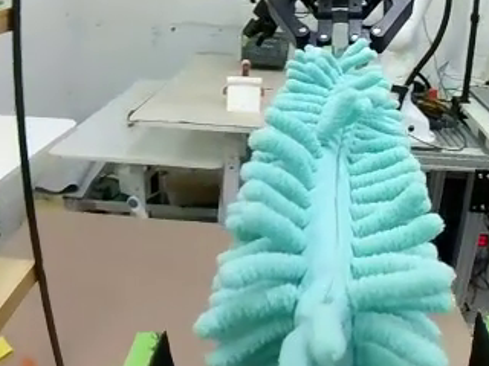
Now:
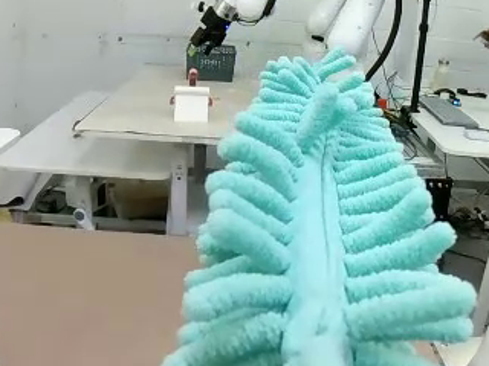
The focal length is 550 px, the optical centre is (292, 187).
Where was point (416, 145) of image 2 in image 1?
[466, 136]
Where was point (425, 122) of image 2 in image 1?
[475, 113]
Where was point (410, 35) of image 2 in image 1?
[461, 25]
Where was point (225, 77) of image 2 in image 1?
[279, 65]
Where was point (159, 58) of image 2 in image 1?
[212, 48]
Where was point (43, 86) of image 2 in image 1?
[97, 75]
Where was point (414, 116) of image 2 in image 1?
[465, 107]
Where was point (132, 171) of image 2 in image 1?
[184, 160]
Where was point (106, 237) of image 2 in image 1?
[159, 224]
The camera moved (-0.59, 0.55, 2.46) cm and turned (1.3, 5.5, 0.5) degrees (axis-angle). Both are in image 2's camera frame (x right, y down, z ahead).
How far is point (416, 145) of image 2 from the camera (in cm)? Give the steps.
Same point in image 1: (466, 136)
Lens distortion: too large to triangulate
Depth by eye ≈ 181.1 cm
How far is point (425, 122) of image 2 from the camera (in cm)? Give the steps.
Same point in image 1: (475, 113)
Lens distortion: too large to triangulate
Depth by eye ≈ 190.2 cm
